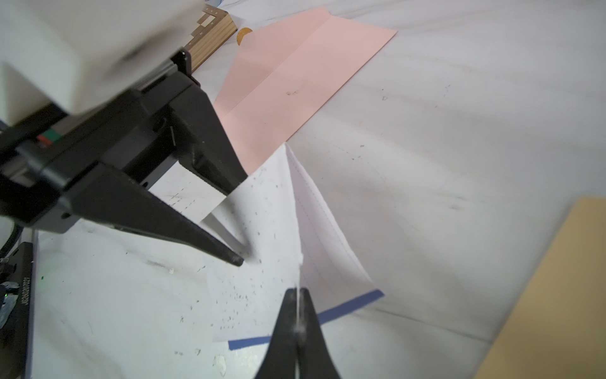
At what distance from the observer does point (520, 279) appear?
113 millimetres

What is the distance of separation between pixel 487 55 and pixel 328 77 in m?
0.139

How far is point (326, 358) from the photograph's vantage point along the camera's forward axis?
6.0 cm

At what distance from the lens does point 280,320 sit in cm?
7.6

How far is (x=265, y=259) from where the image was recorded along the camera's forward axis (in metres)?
0.105

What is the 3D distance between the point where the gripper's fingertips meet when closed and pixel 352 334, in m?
0.060

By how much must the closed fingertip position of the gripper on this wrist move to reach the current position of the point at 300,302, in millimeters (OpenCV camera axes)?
(1, -6, -11)

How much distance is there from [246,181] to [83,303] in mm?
273

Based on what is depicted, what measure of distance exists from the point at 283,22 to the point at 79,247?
0.414m

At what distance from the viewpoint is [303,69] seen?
261mm

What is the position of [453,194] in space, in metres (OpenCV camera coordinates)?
(0.106, 0.008, 0.142)

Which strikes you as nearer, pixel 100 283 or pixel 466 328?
pixel 466 328

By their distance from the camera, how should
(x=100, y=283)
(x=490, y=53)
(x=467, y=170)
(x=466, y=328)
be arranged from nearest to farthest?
(x=466, y=328) < (x=467, y=170) < (x=490, y=53) < (x=100, y=283)

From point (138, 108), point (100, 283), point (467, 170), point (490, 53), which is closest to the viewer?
point (138, 108)

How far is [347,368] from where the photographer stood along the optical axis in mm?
124

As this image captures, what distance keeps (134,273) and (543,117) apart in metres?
0.368

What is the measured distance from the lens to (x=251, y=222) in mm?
105

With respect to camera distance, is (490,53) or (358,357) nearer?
(358,357)

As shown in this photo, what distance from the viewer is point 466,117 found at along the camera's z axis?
16.1cm

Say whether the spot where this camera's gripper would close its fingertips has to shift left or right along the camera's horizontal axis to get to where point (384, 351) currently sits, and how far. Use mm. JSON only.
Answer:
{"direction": "right", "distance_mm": 50}

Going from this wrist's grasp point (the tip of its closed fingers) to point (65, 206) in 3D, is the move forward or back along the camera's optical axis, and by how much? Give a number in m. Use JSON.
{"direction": "back", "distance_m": 0.021}

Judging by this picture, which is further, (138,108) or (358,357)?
(358,357)

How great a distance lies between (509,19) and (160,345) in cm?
39.4

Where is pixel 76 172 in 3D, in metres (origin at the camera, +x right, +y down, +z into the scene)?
(-0.080, -0.003, 0.077)

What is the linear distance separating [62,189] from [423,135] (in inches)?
8.27

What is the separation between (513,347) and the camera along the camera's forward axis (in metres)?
0.104

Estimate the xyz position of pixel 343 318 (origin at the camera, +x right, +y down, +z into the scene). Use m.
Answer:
(0.031, 0.081, 0.135)
